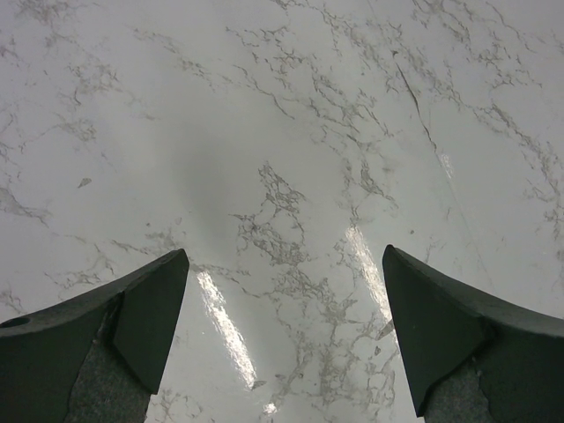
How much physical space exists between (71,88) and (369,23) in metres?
0.266

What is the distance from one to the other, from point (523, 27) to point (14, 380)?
1.450 ft

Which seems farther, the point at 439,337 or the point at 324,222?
the point at 324,222

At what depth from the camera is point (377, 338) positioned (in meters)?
0.318

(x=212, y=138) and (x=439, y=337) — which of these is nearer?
(x=439, y=337)

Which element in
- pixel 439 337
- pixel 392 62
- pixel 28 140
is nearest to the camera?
pixel 439 337

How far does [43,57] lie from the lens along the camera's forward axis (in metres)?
0.282

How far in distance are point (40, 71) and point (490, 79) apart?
40.1 centimetres

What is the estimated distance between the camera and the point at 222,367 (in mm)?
301

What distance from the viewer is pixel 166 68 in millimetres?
293

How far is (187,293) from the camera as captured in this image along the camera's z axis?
11.70 inches

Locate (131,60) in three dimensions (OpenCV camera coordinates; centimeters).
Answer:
(-13.2, -12.9, 29.0)

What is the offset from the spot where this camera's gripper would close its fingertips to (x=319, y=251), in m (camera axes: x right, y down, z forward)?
(0.031, 0.016, 0.161)

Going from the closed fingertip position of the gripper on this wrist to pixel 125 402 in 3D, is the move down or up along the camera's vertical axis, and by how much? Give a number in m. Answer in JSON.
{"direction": "down", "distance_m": 0.033}

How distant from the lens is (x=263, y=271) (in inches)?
11.99

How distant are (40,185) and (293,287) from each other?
0.749ft

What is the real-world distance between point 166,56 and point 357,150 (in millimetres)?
184

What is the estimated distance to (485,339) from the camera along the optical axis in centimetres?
7.3

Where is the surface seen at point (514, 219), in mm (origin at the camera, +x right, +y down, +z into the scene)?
(221, 7, 333)

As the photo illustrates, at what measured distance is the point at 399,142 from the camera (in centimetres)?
31.9

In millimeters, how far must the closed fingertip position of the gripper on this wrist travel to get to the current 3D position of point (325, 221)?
166

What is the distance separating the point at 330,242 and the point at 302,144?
0.092 m

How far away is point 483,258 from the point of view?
329 millimetres

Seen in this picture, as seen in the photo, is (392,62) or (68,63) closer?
(68,63)

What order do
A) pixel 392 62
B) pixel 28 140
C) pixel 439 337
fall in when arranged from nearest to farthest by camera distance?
pixel 439 337 → pixel 28 140 → pixel 392 62

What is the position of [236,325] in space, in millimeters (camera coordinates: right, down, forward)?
(-44, 99, 302)

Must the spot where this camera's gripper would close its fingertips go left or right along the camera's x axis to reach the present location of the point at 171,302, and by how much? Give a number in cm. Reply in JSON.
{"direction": "left", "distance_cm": 4.2}
